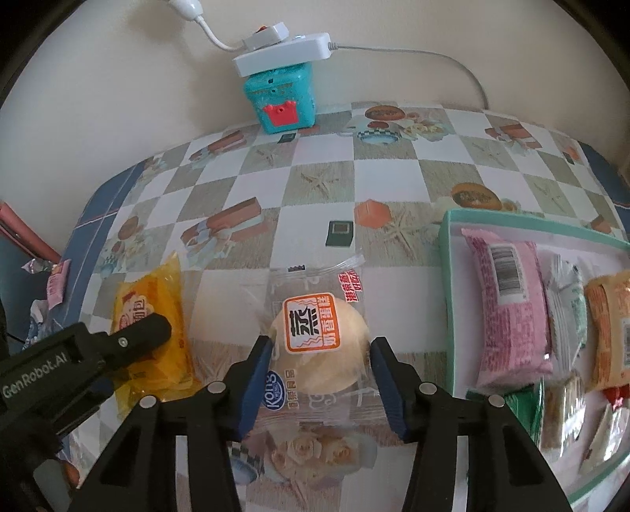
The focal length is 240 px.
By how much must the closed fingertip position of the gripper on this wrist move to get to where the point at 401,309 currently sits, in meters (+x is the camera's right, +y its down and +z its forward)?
(0.054, -0.015, 0.027)

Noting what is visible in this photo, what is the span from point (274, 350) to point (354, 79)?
35.5cm

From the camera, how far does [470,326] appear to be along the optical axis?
137 mm

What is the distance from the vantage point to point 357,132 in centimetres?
25.2

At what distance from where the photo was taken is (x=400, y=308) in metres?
0.156

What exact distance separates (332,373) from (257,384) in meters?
0.036

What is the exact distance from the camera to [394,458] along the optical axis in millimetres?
115

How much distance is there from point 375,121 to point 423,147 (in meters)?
0.081

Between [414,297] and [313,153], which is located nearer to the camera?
[414,297]

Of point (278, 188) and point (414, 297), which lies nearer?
point (414, 297)

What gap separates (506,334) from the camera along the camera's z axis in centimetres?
10.5

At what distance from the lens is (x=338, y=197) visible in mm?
208

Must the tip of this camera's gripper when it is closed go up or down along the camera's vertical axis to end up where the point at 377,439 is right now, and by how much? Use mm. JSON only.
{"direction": "down", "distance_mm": 64}

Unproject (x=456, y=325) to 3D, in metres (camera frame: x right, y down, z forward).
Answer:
(0.091, 0.031, 0.139)

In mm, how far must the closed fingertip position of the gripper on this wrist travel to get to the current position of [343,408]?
47

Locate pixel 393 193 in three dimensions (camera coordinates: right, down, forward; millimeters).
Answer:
(66, -75, 199)

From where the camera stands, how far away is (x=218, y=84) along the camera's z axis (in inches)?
10.15

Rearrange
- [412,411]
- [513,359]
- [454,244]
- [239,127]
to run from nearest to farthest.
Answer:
1. [412,411]
2. [513,359]
3. [454,244]
4. [239,127]

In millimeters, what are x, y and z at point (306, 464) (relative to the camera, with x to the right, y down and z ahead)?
(-8, 121, 122)

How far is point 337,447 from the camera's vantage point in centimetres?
12.5

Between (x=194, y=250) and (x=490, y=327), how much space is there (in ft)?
0.829

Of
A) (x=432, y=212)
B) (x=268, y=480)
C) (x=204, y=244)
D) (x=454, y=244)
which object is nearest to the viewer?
(x=268, y=480)

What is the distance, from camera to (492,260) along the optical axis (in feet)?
0.400

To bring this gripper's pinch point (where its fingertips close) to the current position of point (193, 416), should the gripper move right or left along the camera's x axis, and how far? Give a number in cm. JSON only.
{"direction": "left", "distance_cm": 4.1}

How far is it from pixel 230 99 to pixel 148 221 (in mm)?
225

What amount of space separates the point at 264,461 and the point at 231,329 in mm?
102

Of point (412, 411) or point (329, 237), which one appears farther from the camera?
point (329, 237)
